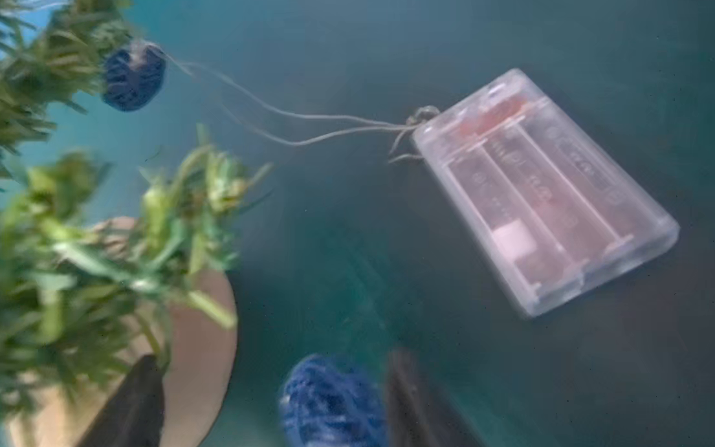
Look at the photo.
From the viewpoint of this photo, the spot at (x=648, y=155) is 18 centimetres away.
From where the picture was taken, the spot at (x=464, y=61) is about 23 centimetres away.
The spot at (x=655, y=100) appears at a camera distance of 19 centimetres.
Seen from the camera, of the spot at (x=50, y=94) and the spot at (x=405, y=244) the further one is the spot at (x=405, y=244).
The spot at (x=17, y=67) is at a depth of 10 centimetres.
